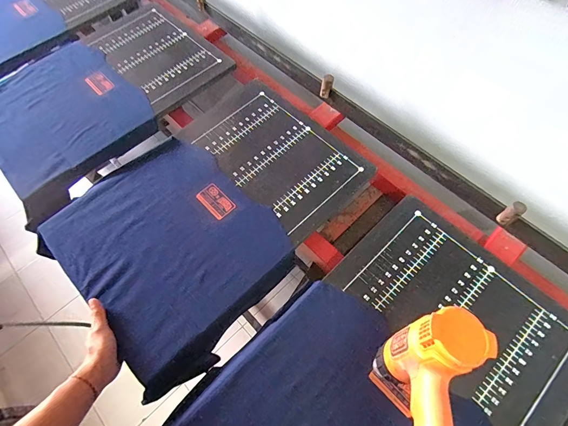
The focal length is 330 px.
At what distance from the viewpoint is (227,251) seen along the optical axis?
0.638 metres

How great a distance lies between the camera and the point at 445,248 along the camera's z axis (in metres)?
0.621

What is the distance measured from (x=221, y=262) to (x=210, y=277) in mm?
35

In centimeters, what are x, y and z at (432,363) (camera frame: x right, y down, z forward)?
(15.5, 15.6, 34.1)

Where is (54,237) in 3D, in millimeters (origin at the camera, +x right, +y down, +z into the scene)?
(-465, 50, 667)

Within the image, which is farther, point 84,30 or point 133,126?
point 84,30

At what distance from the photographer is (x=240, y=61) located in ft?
3.329

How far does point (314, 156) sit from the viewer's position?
72.5 cm

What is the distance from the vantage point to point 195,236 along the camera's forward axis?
0.658 meters

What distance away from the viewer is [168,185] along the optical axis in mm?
711

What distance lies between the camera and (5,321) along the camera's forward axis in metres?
1.572

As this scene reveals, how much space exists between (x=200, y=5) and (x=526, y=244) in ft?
3.398

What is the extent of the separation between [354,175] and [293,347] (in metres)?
0.367

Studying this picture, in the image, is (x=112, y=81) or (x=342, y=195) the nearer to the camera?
(x=342, y=195)

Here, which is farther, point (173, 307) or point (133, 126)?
point (133, 126)

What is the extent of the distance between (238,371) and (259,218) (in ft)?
0.920

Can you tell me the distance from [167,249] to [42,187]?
0.367 meters

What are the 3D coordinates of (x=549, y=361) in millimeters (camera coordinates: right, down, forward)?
(432, 241, 533)

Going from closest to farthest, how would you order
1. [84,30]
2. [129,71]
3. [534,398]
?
[534,398]
[129,71]
[84,30]

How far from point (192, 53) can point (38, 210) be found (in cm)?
55.4

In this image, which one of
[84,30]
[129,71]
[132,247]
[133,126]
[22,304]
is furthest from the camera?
[22,304]

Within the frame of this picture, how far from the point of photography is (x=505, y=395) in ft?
1.684

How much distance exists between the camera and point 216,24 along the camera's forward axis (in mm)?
1022
